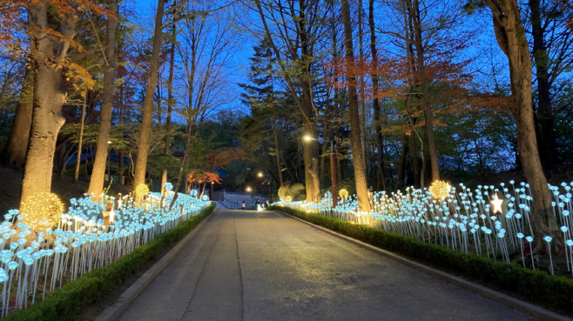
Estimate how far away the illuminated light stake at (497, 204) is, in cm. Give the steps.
Edge pixels: (495, 193), (495, 213)
Physical size ≈ 35.6 cm
Size in pixels = 213 - 193 = 20 px
Focal length ≈ 350 px
Depth = focal length × physical size / size in pixels = 350 × 35.6 / 20 = 623.0 cm
